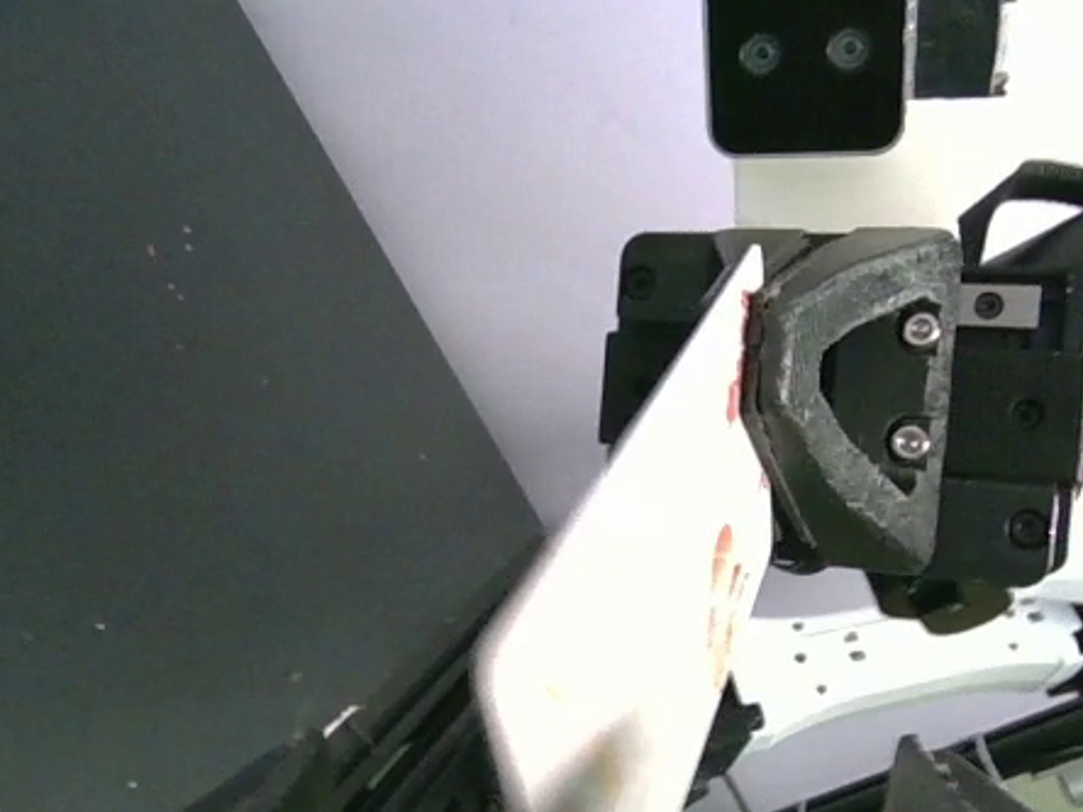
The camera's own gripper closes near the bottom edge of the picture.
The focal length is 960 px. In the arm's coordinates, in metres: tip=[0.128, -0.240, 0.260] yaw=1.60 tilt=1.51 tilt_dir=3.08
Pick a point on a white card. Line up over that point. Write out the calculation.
White card: at (601, 666)
Going straight down, the gripper lands at: (613, 797)
Error right in the picture ≈ -0.017 m
Error up in the picture ≈ -0.003 m
Picture right, in the arm's axes = (cos(yaw), sin(yaw)) = (cos(1.60), sin(1.60)) = (-0.029, 1.000)
Picture up, in the arm's axes = (-sin(yaw), cos(yaw)) = (-1.000, -0.029)
Move = error right × picture right + error up × picture up = -0.017 × (-0.029, 1.000) + (-0.003) × (-1.000, -0.029) = (0.003, -0.017) m
Target = tip + move = (0.128, -0.240) + (0.003, -0.017) = (0.131, -0.257) m
Length of the move = √(0.003² + (-0.017)²) = 0.017 m
Lined up already (within 0.02 m)? 0.017 < 0.02, so yes
